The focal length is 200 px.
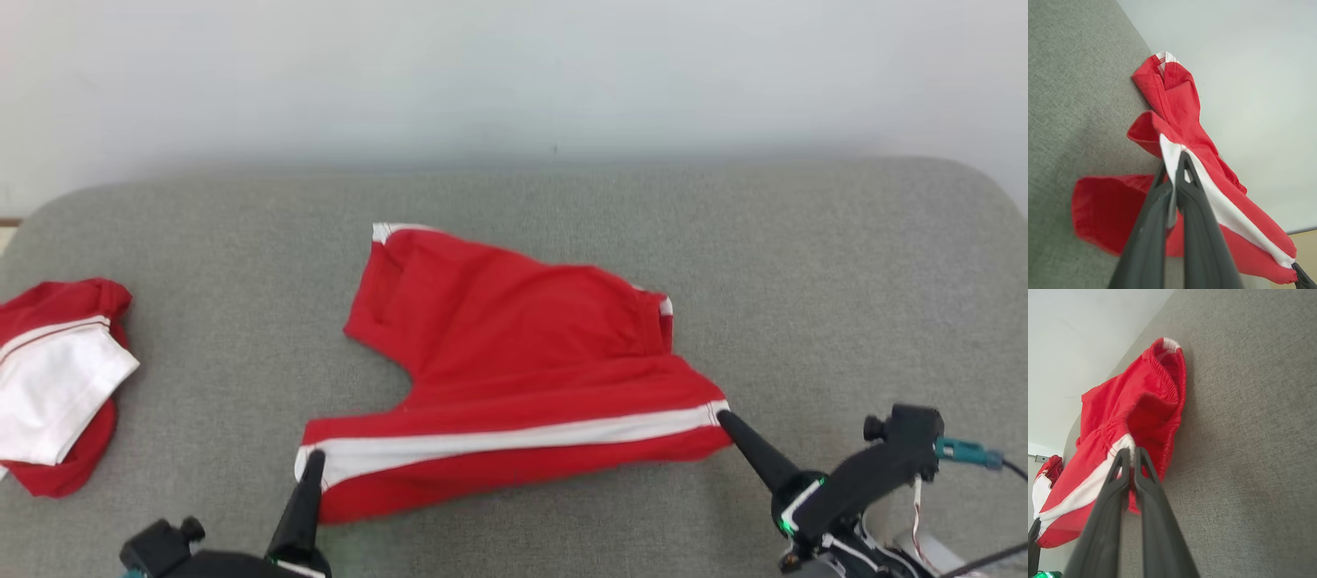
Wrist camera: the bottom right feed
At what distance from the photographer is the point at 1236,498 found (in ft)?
0.380

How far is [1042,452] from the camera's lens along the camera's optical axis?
1024mm

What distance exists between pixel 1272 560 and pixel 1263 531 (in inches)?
0.51

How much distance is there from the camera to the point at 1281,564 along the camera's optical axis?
98mm

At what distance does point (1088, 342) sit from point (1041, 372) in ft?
0.686

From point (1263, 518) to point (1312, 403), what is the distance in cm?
5.8

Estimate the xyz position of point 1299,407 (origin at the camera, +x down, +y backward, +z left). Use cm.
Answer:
(-1.2, -10.2, -5.8)

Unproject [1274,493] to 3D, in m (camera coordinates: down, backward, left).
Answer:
(0.029, -0.103, -0.048)

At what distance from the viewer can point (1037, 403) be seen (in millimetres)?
718

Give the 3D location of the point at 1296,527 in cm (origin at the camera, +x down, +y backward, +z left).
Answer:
(4.1, -9.5, -5.4)

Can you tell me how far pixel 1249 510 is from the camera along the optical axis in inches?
4.33

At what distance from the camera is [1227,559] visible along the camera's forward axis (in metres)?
0.116

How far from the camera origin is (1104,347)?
0.558 meters

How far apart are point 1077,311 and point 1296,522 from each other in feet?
1.882

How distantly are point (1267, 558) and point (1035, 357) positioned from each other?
0.702 m

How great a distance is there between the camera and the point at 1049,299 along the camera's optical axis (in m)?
0.414

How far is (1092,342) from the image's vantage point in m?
0.540

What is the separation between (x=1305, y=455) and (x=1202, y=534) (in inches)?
2.92
